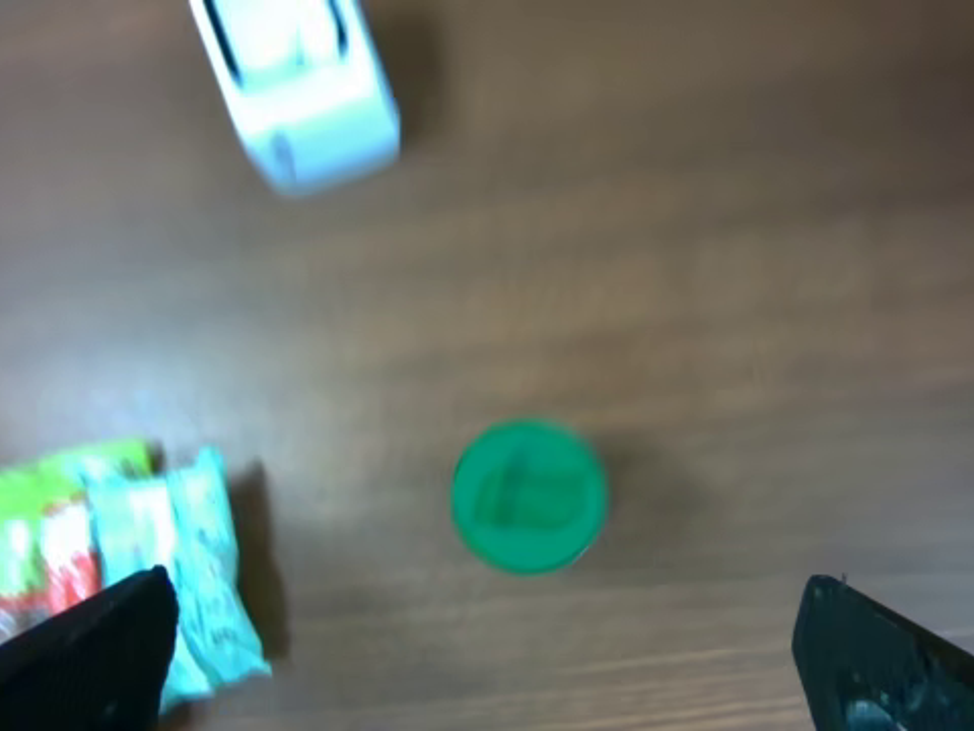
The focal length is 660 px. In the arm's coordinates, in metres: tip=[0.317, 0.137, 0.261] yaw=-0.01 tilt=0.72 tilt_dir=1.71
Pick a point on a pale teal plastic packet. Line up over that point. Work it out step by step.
Pale teal plastic packet: at (163, 520)
Where the gripper would land: (545, 574)
Offset right in the picture ≈ -0.202 m
Offset up in the picture ≈ 0.024 m
Picture right, in the arm's axes = (cos(yaw), sin(yaw)) = (cos(-0.01), sin(-0.01)) = (1.000, -0.010)
Picture up, in the arm's axes = (-sin(yaw), cos(yaw)) = (0.010, 1.000)
Move = offset right · picture right + offset up · picture up = -0.202 · (1.000, -0.010) + 0.024 · (0.010, 1.000) = (-0.202, 0.026) m
New position = tip + move = (0.317, 0.137) + (-0.202, 0.026) = (0.115, 0.163) m
Distance to move = √((-0.202)² + 0.026²) = 0.204 m
Already lined up (within 0.02 m)? 0.204 ≥ 0.02, so no
